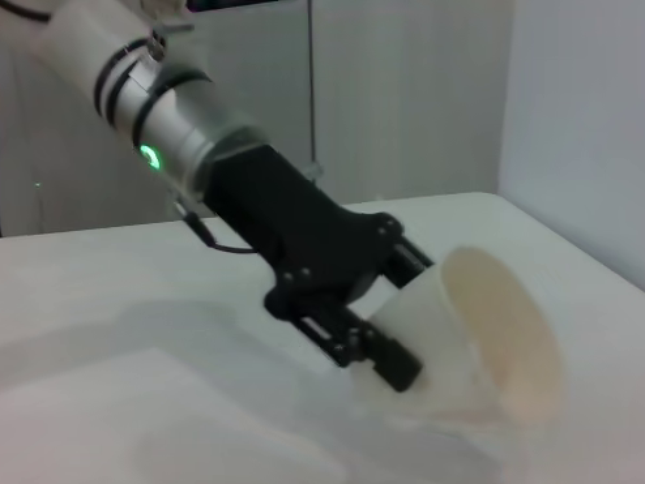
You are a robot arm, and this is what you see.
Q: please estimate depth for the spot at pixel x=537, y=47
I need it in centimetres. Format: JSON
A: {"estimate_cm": 90.7}
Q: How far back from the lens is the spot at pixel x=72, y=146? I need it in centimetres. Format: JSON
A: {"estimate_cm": 189.6}
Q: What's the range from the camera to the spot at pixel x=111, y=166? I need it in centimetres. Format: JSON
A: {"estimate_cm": 190.8}
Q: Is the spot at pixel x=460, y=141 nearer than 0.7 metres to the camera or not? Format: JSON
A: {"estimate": false}
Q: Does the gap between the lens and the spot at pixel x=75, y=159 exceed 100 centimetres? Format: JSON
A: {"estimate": true}
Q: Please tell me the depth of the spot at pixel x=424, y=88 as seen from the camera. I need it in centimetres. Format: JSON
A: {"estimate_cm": 143.1}
